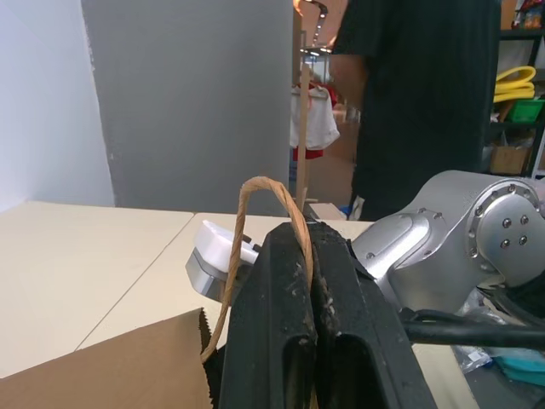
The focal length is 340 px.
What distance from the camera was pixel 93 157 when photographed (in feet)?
2.778

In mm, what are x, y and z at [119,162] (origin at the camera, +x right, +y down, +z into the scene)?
(-416, -118, 905)

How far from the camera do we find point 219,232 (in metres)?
0.141

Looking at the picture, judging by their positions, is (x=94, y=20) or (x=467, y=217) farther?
(x=94, y=20)

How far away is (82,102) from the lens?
0.796 metres

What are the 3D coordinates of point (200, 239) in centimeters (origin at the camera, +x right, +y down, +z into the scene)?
(-3.0, 1.4, 13.8)

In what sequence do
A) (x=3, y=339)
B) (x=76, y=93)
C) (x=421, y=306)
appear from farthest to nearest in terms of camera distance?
(x=76, y=93) → (x=3, y=339) → (x=421, y=306)

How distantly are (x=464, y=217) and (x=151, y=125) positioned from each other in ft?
2.783

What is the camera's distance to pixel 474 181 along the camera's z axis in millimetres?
189

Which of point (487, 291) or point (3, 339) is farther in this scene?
point (3, 339)

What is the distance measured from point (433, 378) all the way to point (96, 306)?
375 mm

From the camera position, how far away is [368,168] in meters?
0.857

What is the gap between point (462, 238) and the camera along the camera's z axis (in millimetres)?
172

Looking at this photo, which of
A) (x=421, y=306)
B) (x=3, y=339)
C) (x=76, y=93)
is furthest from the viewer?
(x=76, y=93)

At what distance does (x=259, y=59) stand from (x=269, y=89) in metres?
0.080

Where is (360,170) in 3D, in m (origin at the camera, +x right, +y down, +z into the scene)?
(0.225, -0.090, 0.866)

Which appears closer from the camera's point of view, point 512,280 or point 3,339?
point 512,280

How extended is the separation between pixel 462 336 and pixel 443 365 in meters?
0.214

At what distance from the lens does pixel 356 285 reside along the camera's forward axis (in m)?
0.064

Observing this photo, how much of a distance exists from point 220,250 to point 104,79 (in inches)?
34.26

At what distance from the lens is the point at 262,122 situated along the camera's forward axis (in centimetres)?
91.3

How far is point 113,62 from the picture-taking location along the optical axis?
0.816m
